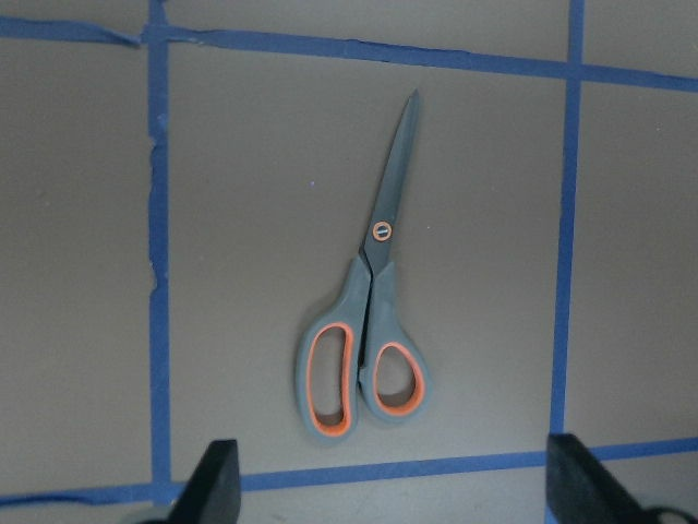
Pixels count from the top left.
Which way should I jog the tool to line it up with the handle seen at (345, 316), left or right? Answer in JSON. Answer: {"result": "left"}
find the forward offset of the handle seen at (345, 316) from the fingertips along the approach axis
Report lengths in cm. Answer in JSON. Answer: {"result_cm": 12.6}
